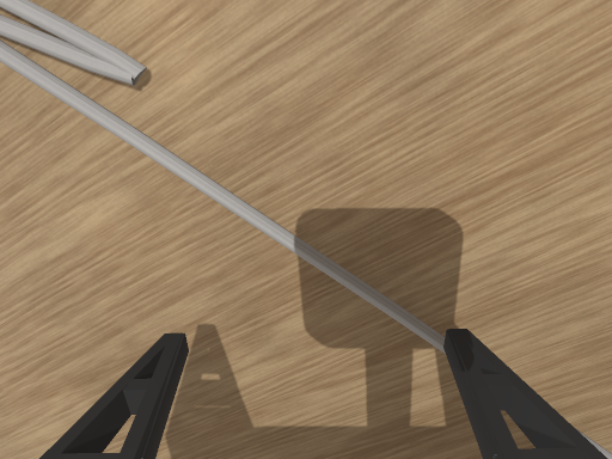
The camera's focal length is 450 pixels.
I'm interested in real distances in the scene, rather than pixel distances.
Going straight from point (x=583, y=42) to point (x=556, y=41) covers 0.6cm.
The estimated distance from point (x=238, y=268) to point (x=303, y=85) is 5.5cm.
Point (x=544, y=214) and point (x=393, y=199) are 4.0cm apart.
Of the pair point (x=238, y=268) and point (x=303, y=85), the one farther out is point (x=238, y=268).
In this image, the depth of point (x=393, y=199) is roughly 11.7cm.
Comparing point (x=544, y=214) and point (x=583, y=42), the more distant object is point (x=544, y=214).
